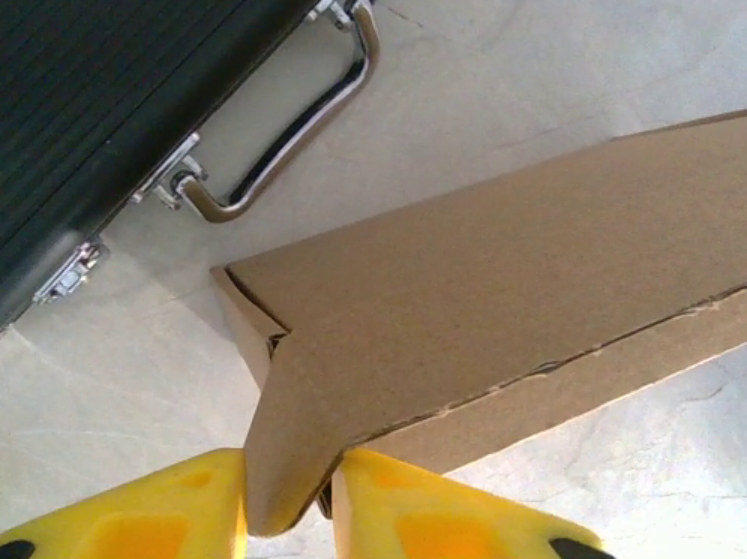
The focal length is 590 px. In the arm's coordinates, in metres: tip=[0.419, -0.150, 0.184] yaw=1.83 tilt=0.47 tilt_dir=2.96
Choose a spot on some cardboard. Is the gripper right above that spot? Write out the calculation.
Cardboard: pixel (447, 327)
Where the gripper would land: (287, 472)
Offset right in the image ≈ 0.035 m
Offset up in the image ≈ 0.020 m
Image right, in the arm's axes = (cos(yaw), sin(yaw)) = (cos(1.83), sin(1.83)) = (-0.256, 0.967)
Image up, in the arm's axes = (-sin(yaw), cos(yaw)) = (-0.967, -0.256)
Move = offset right × image right + offset up × image up = 0.035 × (-0.256, 0.967) + 0.020 × (-0.967, -0.256) = (-0.028, 0.029) m
Target = tip + move = (0.419, -0.150) + (-0.028, 0.029) = (0.391, -0.121) m
Length of the move = √((-0.028)² + 0.029²) = 0.040 m
Lined up (within 0.02 m)? 0.040 ≥ 0.02, so no
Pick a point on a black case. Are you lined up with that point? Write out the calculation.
Black case: pixel (20, 53)
Where the gripper would land: (287, 472)
Offset right in the image ≈ -0.058 m
Offset up in the image ≈ 0.092 m
Image right, in the arm's axes = (cos(yaw), sin(yaw)) = (cos(1.83), sin(1.83)) = (-0.256, 0.967)
Image up, in the arm's axes = (-sin(yaw), cos(yaw)) = (-0.967, -0.256)
Move = offset right × image right + offset up × image up = -0.058 × (-0.256, 0.967) + 0.092 × (-0.967, -0.256) = (-0.074, -0.080) m
Target = tip + move = (0.419, -0.150) + (-0.074, -0.080) = (0.345, -0.230) m
Length of the move = √((-0.074)² + (-0.080)²) = 0.109 m
Lined up (within 0.02 m)? 0.109 ≥ 0.02, so no
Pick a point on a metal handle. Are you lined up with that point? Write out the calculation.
Metal handle: pixel (314, 120)
Where the gripper would land: (287, 472)
Offset right in the image ≈ 0.044 m
Offset up in the image ≈ 0.087 m
Image right, in the arm's axes = (cos(yaw), sin(yaw)) = (cos(1.83), sin(1.83)) = (-0.256, 0.967)
Image up, in the arm's axes = (-sin(yaw), cos(yaw)) = (-0.967, -0.256)
Move = offset right × image right + offset up × image up = 0.044 × (-0.256, 0.967) + 0.087 × (-0.967, -0.256) = (-0.095, 0.020) m
Target = tip + move = (0.419, -0.150) + (-0.095, 0.020) = (0.324, -0.130) m
Length of the move = √((-0.095)² + 0.020²) = 0.097 m
Lined up (within 0.02 m)? 0.097 ≥ 0.02, so no
